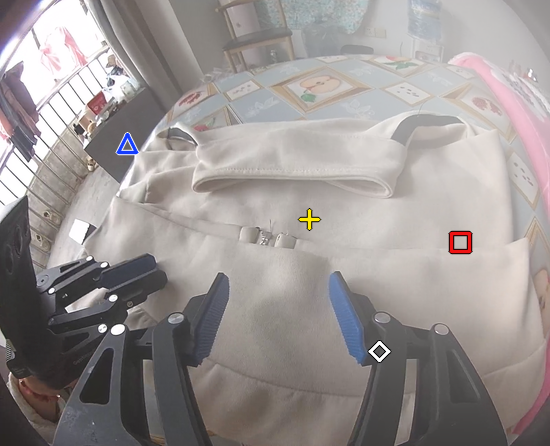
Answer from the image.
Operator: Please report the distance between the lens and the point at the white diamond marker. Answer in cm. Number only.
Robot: 5.9
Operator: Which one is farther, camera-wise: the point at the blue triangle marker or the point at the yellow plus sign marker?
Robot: point at the blue triangle marker
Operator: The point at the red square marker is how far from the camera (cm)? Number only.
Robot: 10.8
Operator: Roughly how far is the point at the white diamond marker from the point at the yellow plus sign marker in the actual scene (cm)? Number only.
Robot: 11.6
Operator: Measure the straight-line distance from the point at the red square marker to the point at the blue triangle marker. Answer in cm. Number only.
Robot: 153.2
